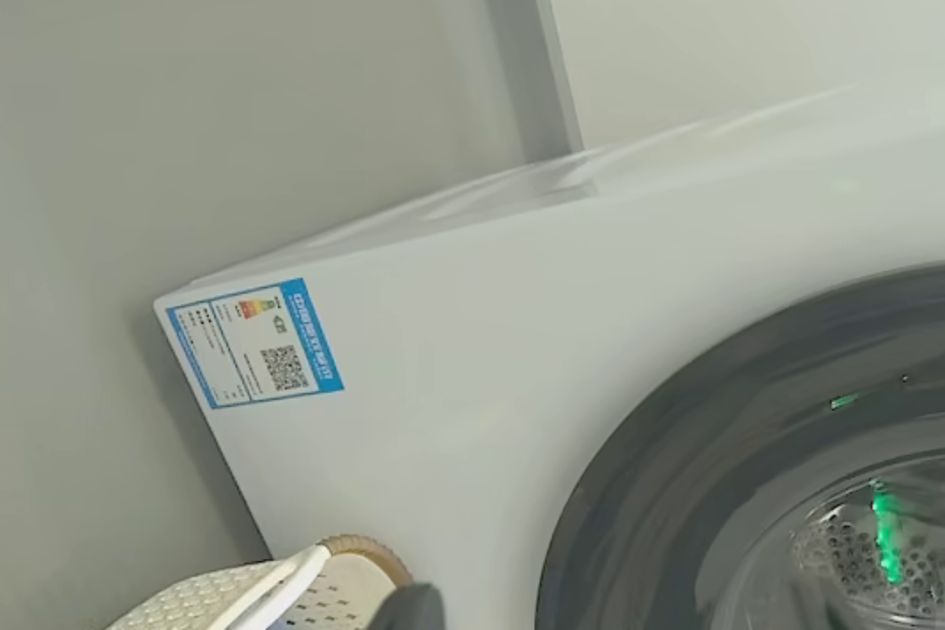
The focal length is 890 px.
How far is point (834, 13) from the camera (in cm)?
81.0
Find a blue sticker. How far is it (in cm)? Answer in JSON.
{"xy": [248, 335], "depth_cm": 50.2}
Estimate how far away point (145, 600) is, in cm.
52.2
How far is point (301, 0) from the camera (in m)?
0.715
